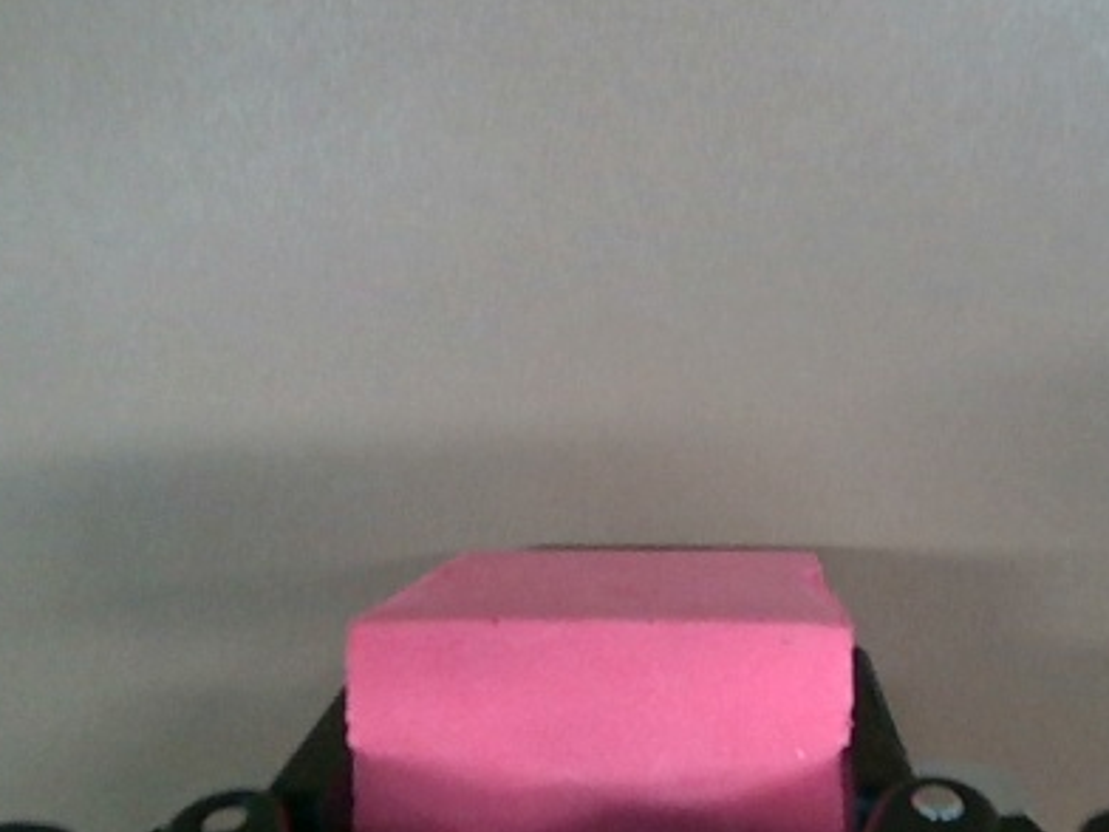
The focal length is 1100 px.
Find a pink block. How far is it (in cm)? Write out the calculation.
Pixel: (604, 734)
Edges: (355, 758), (844, 758)
Apparent size = 844 - 355 = 489 px
Actual size ≈ 5.7 cm
Distance = focal length · actual size / apparent size = 1100 · 5.7 / 489 = 12.8 cm
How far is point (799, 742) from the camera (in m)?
0.124
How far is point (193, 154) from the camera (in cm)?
19.9
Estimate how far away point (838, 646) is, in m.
0.125
